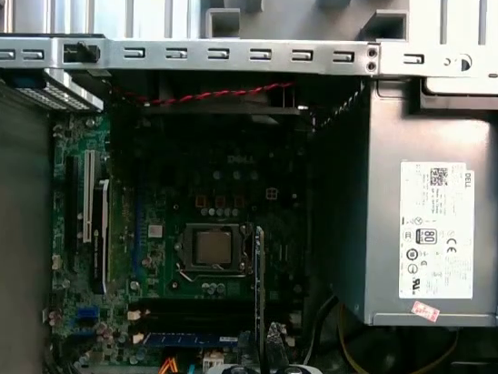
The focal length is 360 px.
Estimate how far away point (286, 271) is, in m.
0.347
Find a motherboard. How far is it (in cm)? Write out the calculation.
Location: (162, 200)
Edge pixels: (52, 235), (307, 243)
Size in the image = √((307 - 52)² + (243 - 235)²) = 255 px
Actual size ≈ 24.5 cm
Depth = focal length × actual size / size in the image = 360 × 24.5 / 255 = 34.6 cm
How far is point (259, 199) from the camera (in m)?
0.345
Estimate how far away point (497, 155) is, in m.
0.203
